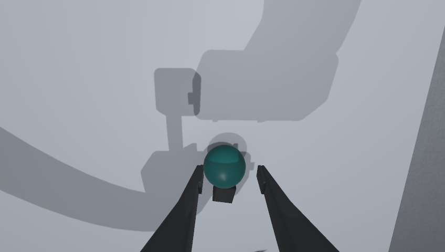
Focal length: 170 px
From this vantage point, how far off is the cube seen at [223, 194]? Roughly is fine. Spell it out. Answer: twenty centimetres
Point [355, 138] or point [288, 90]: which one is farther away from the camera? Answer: point [355, 138]
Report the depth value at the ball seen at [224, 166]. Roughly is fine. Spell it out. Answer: sixteen centimetres
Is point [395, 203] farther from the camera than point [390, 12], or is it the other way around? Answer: point [395, 203]
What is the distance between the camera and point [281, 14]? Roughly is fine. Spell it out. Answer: fifteen centimetres
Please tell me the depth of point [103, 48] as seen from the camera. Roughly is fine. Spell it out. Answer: fifteen centimetres
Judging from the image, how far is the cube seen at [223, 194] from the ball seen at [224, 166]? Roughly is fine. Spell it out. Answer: six centimetres
